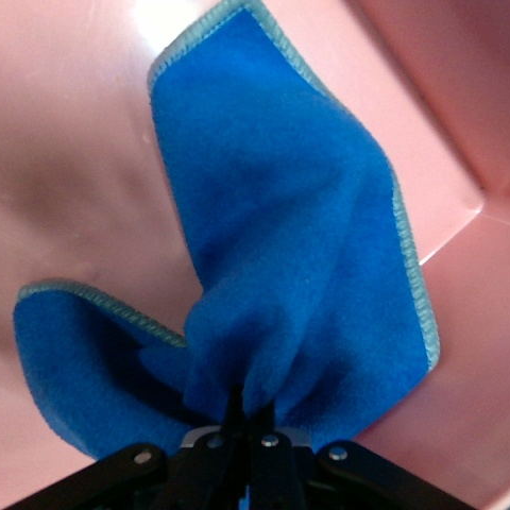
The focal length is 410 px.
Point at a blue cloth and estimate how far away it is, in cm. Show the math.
Location: (312, 318)
Endpoints: (47, 419), (378, 144)
Size in the image = sqrt((378 - 47)^2 + (419 - 144)^2) = 430 px
Actual size: about 16.4 cm
Depth = focal length * actual size / size in the image = 410 * 16.4 / 430 = 15.6 cm
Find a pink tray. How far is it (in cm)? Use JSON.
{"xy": [487, 100], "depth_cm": 14.3}
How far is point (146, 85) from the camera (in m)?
0.15
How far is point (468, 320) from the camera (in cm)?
16.2
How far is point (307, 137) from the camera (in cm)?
14.7
